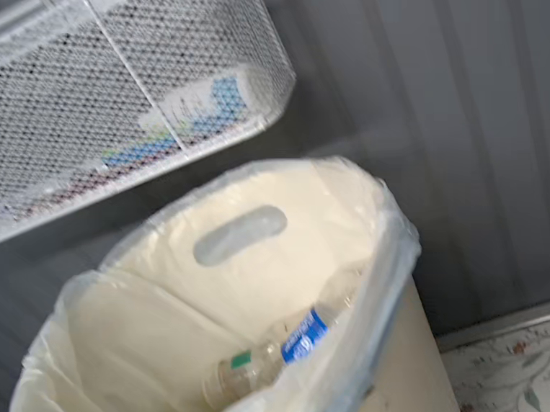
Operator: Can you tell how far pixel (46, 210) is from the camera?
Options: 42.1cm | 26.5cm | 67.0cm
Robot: 42.1cm
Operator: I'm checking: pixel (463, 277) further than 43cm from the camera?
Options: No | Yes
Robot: Yes
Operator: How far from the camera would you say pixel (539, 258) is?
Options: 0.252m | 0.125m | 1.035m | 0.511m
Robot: 0.511m
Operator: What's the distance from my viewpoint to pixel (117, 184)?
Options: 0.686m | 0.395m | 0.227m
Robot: 0.395m
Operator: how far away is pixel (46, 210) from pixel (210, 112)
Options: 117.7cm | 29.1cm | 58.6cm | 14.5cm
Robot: 14.5cm
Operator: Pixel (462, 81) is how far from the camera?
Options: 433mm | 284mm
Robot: 433mm
